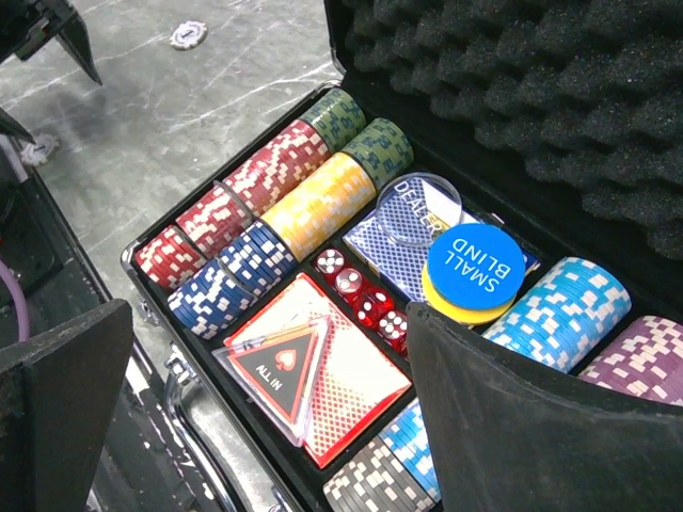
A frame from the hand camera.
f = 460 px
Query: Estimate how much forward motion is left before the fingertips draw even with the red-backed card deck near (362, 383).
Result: ~2.5 cm
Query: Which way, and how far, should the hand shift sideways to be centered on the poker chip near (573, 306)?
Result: right 14.4 cm
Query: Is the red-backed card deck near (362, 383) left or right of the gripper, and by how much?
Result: right 4.7 cm
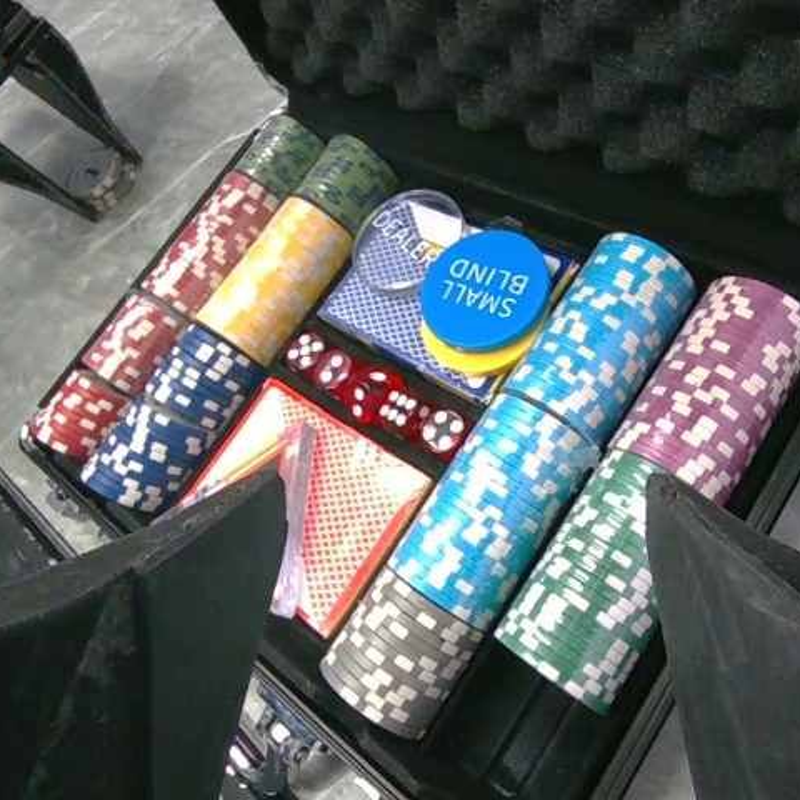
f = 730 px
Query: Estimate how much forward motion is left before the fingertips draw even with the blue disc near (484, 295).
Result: ~11.7 cm
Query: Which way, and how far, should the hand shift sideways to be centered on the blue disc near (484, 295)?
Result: right 0.3 cm
